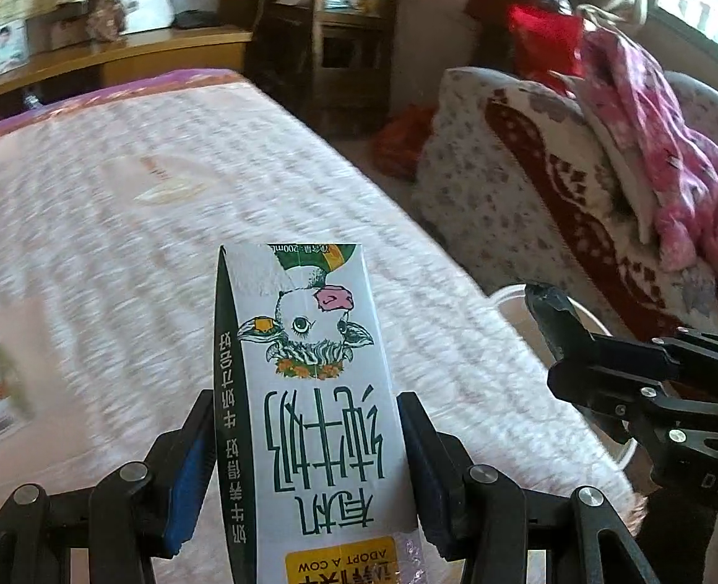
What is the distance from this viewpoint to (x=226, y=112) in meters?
0.456

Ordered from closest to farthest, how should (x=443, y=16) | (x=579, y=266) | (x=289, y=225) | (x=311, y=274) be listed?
(x=311, y=274)
(x=289, y=225)
(x=579, y=266)
(x=443, y=16)

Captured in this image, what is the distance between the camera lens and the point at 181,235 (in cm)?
27.8

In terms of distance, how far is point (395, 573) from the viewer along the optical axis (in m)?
0.075

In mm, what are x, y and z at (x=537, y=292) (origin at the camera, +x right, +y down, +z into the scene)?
(76, -1, 149)

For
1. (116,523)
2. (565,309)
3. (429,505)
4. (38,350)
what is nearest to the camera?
(116,523)

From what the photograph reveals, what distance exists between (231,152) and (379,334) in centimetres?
35.0

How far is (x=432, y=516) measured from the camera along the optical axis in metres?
0.075

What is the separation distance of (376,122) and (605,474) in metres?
1.510

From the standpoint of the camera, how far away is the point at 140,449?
0.537 ft

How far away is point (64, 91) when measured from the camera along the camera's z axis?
3.006ft

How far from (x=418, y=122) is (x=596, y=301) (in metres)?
0.909

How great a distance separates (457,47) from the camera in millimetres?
1369

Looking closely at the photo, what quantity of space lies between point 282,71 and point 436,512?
1604 millimetres

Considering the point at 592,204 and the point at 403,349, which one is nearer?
the point at 403,349

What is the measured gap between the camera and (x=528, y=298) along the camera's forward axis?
0.150 metres

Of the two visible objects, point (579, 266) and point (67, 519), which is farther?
point (579, 266)

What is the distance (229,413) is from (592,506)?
0.090m

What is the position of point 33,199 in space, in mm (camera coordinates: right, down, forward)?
(-323, -100, 272)

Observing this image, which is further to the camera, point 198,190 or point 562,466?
point 198,190

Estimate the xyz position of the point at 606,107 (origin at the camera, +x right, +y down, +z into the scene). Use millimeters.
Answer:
(513, -370, 583)

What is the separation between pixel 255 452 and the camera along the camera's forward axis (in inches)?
3.18

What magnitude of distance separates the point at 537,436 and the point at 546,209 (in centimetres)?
61.9
